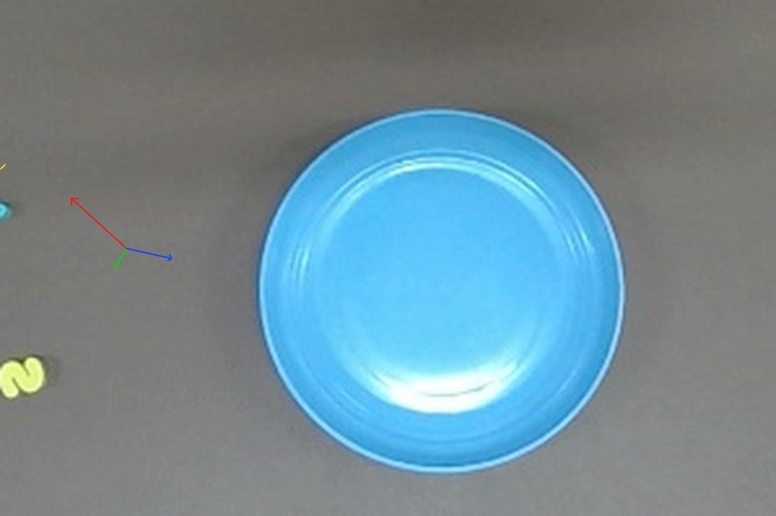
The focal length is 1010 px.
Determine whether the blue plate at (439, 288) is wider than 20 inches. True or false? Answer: False
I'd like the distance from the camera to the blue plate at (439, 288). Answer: Looks like 22.2 inches.
